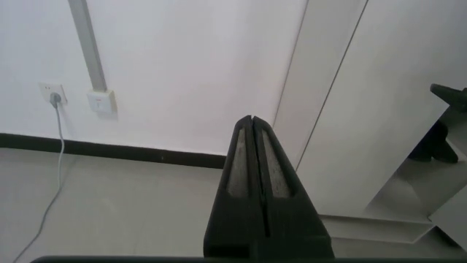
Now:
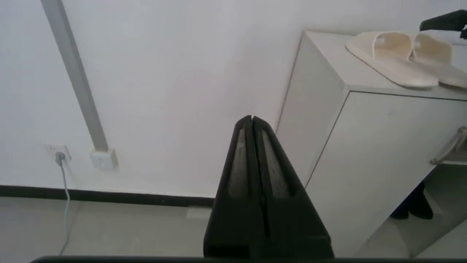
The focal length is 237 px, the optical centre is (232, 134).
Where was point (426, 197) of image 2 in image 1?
[449, 144]
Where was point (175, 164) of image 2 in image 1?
[177, 111]
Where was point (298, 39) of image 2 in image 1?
out of view
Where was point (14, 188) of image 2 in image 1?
[7, 137]
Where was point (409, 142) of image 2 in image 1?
[444, 35]
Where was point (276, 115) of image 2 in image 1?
[287, 51]
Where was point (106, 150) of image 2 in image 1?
[104, 90]
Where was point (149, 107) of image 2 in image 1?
[151, 38]
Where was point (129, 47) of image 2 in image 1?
out of view
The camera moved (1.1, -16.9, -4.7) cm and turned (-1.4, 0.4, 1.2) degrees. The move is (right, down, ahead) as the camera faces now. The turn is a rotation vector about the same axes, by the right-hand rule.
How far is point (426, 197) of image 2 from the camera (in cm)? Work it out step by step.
Match in image 1: (449, 144)
Lens distortion: small
Corrected for the turn = (449, 144) rotated by (1.4, -0.4, -1.2) degrees = (446, 134)
Shift in y = 134 - 197 = -63 px
Pixels from centre = 134 - 134 = 0 px
Depth = (focal length * move down - pixels from centre * move ahead) / shift = (237 * (-16.9) - 0 * (-4.7)) / (-63) = (-4005.3 - 0) / (-63) = -4005.3 / (-63) = 63.6 cm
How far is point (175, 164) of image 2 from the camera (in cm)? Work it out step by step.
Match in image 1: (177, 111)
Lens distortion: small
Corrected for the turn = (177, 111) rotated by (1.4, -0.4, -1.2) degrees = (175, 106)
Shift in y = 106 - 164 = -58 px
Pixels from centre = 106 - 134 = -28 px
Depth = (focal length * move down - pixels from centre * move ahead) / shift = (237 * (-16.9) - (-28) * (-4.7)) / (-58) = (-4005.3 - 131.6) / (-58) = -4136.9 / (-58) = 71.3 cm
